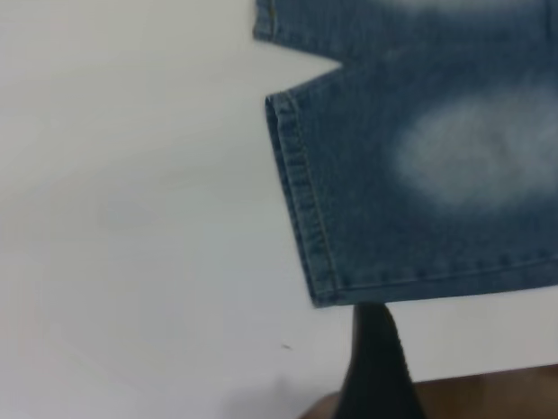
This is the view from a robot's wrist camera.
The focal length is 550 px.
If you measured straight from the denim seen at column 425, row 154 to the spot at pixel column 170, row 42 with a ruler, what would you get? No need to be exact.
Close to 23 cm.
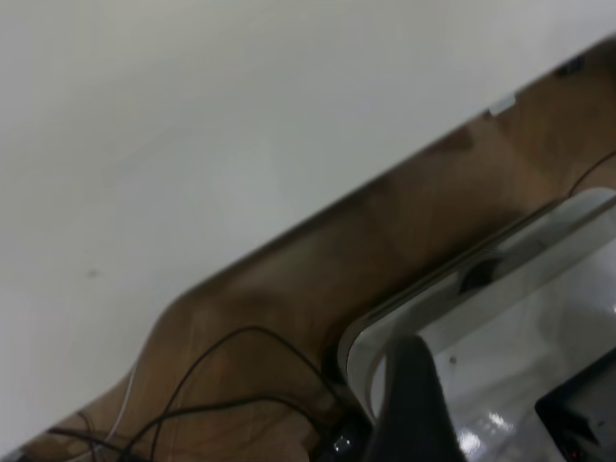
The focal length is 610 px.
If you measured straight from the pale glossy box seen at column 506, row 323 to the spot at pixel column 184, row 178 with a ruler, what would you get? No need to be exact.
Close to 62 cm.
